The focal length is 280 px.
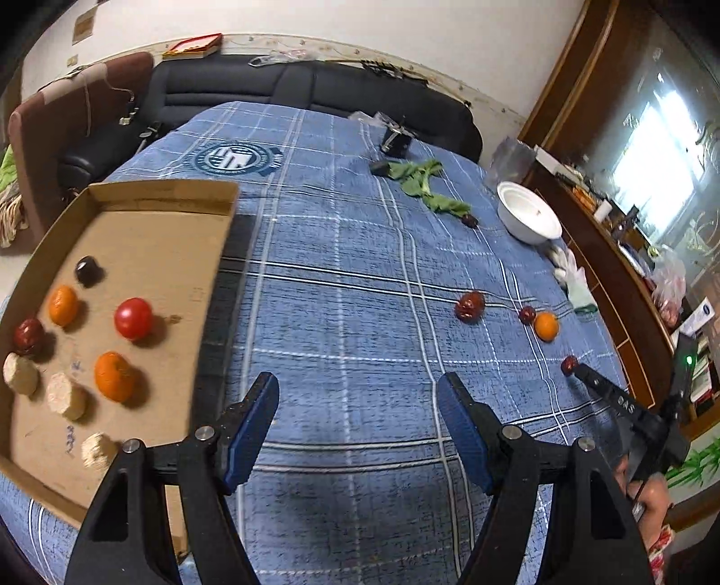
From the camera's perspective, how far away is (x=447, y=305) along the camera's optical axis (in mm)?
275

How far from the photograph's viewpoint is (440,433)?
186mm

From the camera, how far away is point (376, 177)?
40.9 centimetres

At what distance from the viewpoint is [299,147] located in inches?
16.18

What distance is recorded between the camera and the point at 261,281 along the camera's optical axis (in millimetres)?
225

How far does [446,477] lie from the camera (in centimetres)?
16.3

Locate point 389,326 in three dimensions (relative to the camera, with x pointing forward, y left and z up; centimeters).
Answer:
(23.5, -2.6, -2.0)

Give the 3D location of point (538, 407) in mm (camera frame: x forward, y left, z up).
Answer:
(221, -181, -105)

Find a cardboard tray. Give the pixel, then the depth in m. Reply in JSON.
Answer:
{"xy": [167, 198], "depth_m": 0.227}

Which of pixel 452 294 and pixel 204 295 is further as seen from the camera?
pixel 452 294

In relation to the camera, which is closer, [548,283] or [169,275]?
[169,275]

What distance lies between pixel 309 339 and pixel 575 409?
311mm

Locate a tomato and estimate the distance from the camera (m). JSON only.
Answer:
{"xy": [133, 317], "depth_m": 0.140}

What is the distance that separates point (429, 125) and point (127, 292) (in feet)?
4.516

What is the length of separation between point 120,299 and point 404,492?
25.8cm

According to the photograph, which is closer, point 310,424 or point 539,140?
point 310,424

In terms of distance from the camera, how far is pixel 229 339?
0.184 m

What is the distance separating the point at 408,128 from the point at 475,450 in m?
1.381

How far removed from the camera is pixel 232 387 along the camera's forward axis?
16.5 centimetres
